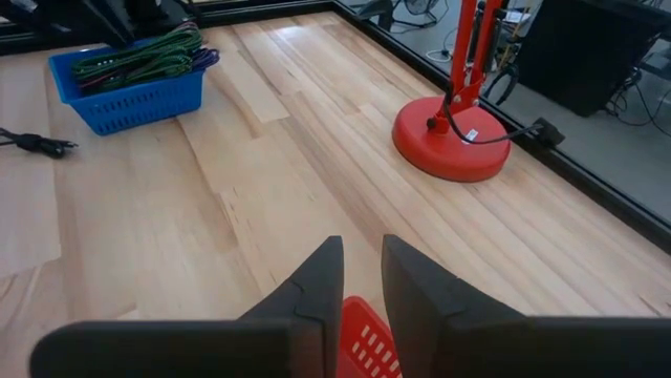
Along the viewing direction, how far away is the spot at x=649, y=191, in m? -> 1.719
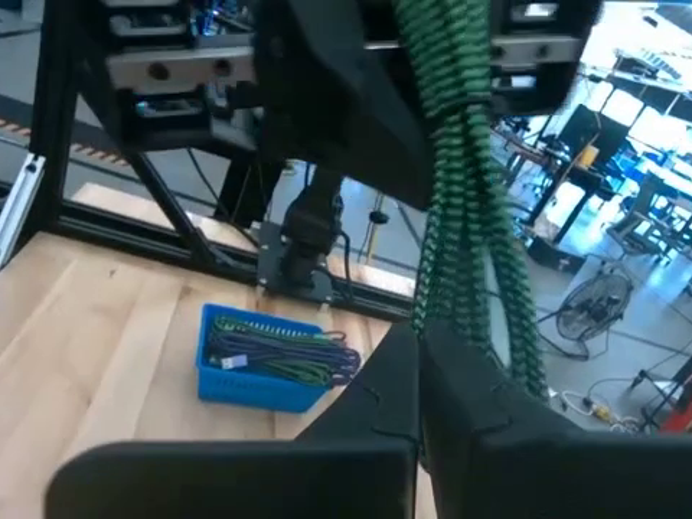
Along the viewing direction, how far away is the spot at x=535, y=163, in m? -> 4.950
